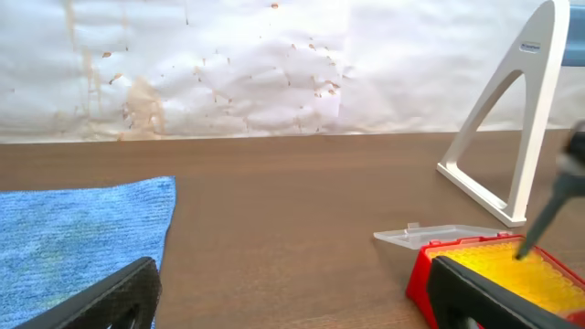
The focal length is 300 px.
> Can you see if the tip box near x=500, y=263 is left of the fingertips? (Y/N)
N
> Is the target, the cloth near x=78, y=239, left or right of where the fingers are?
left
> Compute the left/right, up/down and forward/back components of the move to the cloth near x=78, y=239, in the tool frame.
left 9.8 inches, down 5.9 inches and forward 6.9 inches
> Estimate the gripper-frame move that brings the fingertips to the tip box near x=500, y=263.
right 7.3 inches, down 4.9 inches and forward 5.6 inches
